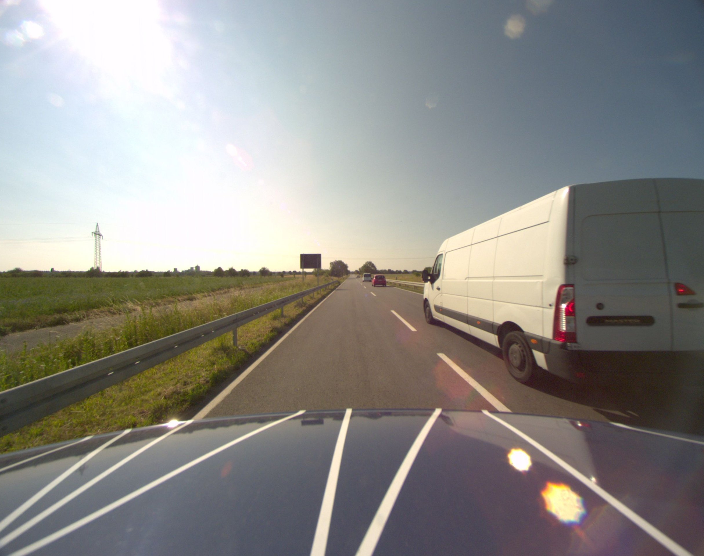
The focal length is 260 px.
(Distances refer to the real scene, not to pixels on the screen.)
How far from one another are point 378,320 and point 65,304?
12.5 m

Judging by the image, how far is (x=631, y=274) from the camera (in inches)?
82.7

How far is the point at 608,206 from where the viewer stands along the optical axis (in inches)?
92.7

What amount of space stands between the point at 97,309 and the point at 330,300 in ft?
36.4

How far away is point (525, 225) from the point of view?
350 cm

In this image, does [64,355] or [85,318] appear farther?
[85,318]

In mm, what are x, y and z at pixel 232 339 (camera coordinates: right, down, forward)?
(-2547, 1308, 5603)

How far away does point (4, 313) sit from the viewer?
27.9 ft

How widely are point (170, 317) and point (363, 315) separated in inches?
261

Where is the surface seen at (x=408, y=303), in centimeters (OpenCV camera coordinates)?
(306, 139, 1461)

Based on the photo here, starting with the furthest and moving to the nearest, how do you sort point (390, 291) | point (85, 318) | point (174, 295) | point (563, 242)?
point (390, 291), point (174, 295), point (85, 318), point (563, 242)

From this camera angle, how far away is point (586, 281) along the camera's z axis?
2.49 m

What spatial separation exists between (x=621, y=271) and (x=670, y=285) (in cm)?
36

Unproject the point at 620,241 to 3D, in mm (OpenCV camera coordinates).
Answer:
(2217, -304, 2214)

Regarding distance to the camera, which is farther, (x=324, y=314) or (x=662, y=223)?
(x=324, y=314)

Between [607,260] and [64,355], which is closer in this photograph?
[607,260]

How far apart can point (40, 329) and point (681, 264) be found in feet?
44.1

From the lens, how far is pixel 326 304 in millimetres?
14756

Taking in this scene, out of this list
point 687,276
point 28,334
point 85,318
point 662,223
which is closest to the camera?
point 687,276

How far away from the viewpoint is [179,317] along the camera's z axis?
23.0ft

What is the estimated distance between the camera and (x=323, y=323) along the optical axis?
30.1 feet

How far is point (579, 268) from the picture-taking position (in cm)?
256

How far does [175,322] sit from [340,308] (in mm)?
7611
